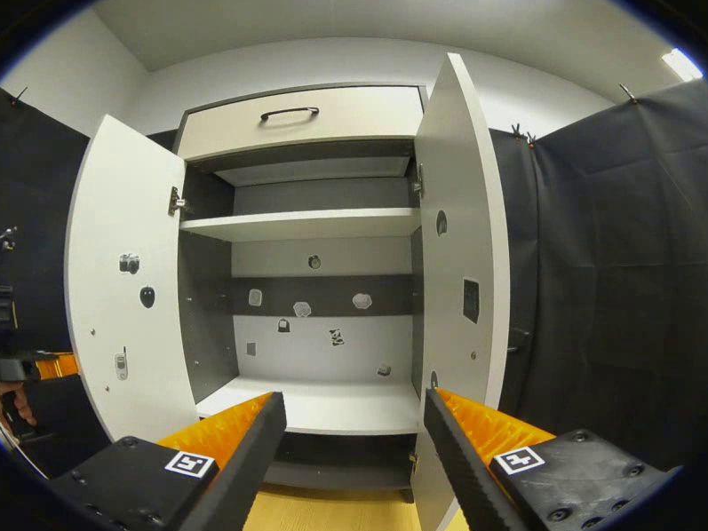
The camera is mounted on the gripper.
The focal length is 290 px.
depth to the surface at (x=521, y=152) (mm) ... 926
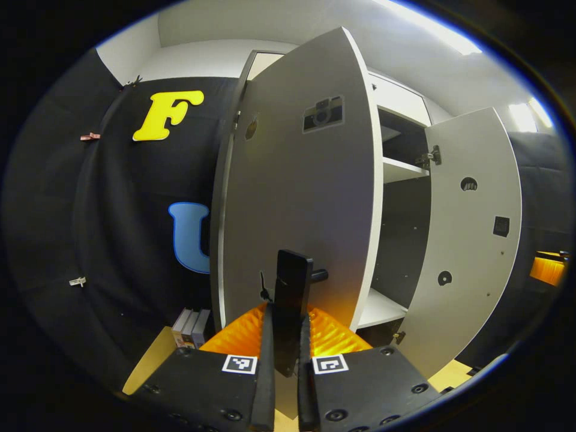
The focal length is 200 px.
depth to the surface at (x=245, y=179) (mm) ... 265
